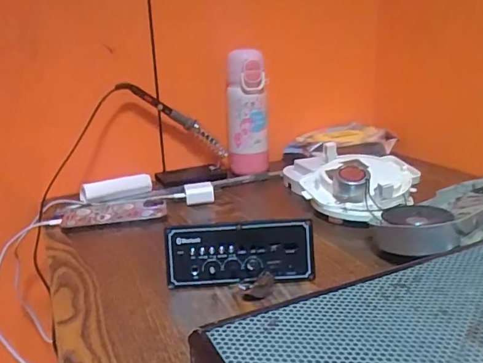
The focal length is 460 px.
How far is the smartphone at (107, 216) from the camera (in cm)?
68.3
